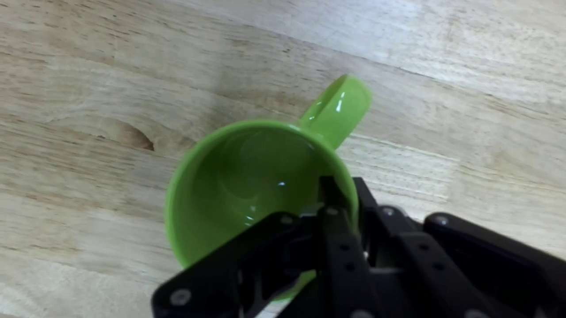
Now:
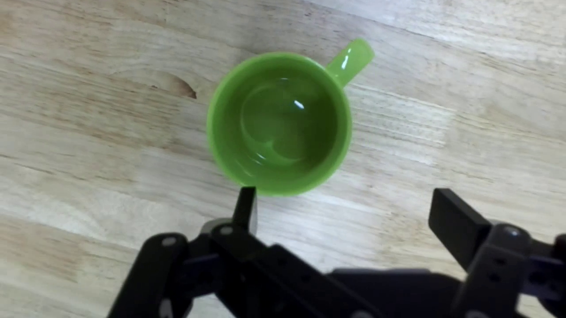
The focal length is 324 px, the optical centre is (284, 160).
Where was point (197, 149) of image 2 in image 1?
[157, 209]
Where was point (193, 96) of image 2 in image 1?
[150, 148]
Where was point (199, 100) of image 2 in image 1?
[157, 152]
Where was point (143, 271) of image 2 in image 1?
on the gripper
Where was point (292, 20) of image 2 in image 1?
[267, 58]
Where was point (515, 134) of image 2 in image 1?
[526, 185]
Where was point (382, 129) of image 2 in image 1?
[375, 183]
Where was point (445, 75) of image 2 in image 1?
[446, 120]
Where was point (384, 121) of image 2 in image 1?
[378, 173]
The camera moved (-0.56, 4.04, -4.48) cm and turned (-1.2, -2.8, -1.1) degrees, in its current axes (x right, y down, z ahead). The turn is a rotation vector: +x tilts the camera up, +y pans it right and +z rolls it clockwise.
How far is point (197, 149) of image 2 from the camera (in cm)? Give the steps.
Same point in image 1: (157, 209)
Lens distortion: small
With the camera's turn undone = (157, 209) rotated by (1.2, 2.8, 1.1) degrees = (174, 199)
Parallax in y = 199 - 149 = 50 px
Pixels from centre = 199 - 160 = 39 px
Depth = (focal length * move down - pixels from centre * move ahead) / parallax = (324 * 4.04 - 39 * (-4.48)) / 50 = (1308.96 - (-174.72)) / 50 = 1483.68 / 50 = 29.7 cm
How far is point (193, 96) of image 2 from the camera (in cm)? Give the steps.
Same point in image 1: (150, 148)
Lens distortion: small
With the camera's turn undone = (150, 148) rotated by (1.2, 2.8, 1.1) degrees = (168, 139)
Parallax in y = 139 - 96 = 43 px
Pixels from centre = 139 - 160 = -21 px
Depth = (focal length * move down - pixels from centre * move ahead) / parallax = (324 * 4.04 - (-21) * (-4.48)) / 43 = (1308.96 - 94.08) / 43 = 1214.88 / 43 = 28.3 cm
